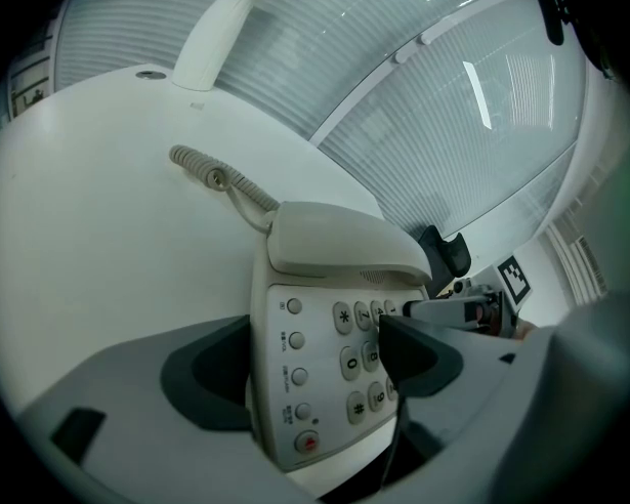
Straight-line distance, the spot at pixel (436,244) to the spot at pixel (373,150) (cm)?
It's about 69.6 cm.
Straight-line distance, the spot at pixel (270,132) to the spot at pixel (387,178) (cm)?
It's about 44.7 cm.
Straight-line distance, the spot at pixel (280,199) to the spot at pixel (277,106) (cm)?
It's about 32.0 cm.
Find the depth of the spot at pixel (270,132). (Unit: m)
Looks like 0.260 m.
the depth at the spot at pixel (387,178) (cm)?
51.5 cm or so.
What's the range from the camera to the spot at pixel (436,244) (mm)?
Roughly 766 mm.
